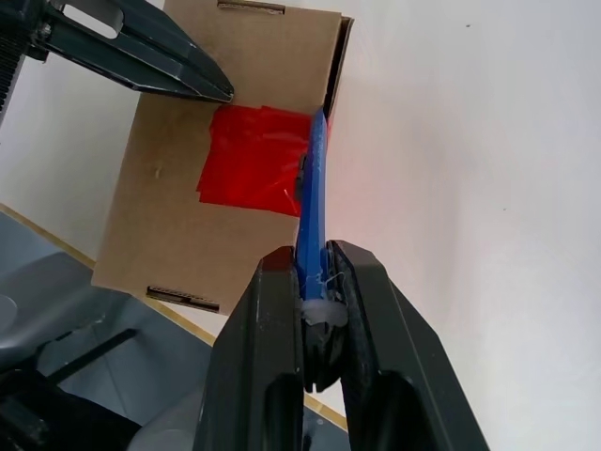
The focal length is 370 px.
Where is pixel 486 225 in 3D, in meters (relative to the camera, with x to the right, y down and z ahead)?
(0.115, 0.000, 0.217)

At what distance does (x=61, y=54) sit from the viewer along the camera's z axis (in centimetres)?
12.8

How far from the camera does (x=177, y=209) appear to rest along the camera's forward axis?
154 mm

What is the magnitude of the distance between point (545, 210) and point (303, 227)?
7.40 inches

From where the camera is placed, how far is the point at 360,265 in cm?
7.7

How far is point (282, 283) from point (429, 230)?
0.172 metres

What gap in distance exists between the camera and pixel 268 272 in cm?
7.7

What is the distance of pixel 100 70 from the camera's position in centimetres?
13.2

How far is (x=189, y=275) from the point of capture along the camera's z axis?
0.486 feet

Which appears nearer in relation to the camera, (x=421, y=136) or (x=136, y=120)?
(x=136, y=120)

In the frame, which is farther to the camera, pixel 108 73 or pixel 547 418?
pixel 547 418

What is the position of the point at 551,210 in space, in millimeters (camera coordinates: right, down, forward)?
(151, -9, 214)

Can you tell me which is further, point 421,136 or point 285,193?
point 421,136

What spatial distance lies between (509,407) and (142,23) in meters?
0.258

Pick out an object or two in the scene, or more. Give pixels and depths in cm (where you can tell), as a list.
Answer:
- blue cutter [310,187]
- box [169,217]: 15.3 cm

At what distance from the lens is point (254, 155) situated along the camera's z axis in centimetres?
15.6

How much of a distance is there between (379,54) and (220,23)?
116 mm

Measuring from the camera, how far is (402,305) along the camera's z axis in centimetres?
6.9
